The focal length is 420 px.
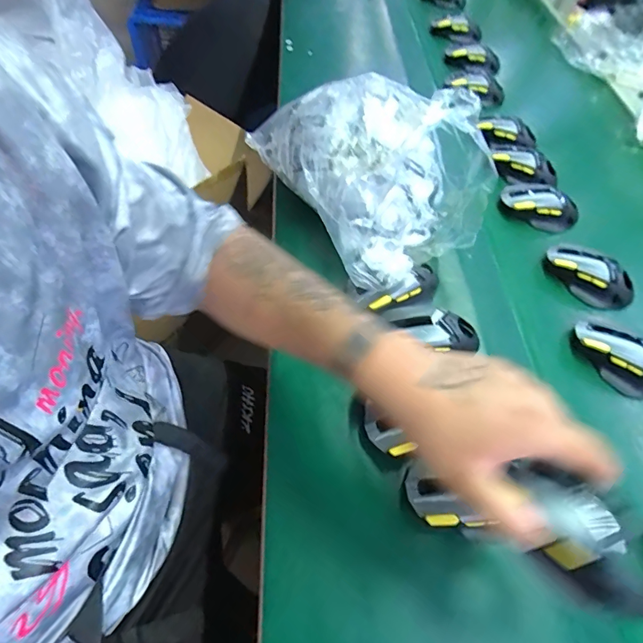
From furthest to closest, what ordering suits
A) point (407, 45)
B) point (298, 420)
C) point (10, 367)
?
point (407, 45) → point (298, 420) → point (10, 367)

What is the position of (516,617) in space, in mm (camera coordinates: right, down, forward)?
(161, 243, 344)

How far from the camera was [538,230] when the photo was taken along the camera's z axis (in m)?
0.61

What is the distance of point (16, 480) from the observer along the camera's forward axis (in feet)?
0.91

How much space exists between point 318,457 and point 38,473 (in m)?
0.23

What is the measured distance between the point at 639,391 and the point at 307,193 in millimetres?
444

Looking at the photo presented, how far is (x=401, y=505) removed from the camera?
1.291ft

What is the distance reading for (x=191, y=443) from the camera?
0.45m

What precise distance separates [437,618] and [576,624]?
111 mm

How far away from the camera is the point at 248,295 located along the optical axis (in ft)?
1.18

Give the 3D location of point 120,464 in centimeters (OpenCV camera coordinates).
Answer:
(-16.7, 11.9, 34.8)

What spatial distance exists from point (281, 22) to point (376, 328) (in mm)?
860

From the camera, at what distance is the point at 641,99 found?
0.83 meters

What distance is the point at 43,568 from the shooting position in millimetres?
269

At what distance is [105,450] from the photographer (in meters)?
0.34

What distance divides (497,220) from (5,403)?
1.989 ft

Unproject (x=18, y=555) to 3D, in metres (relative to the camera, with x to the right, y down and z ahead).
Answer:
(-0.191, 0.148, 0.265)

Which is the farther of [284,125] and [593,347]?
[284,125]

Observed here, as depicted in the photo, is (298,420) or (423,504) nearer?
(423,504)

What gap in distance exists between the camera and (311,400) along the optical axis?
0.44m

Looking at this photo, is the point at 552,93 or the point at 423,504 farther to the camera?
the point at 552,93

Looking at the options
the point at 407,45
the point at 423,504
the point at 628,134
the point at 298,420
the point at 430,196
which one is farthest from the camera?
the point at 407,45

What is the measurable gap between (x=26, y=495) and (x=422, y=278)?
0.43m
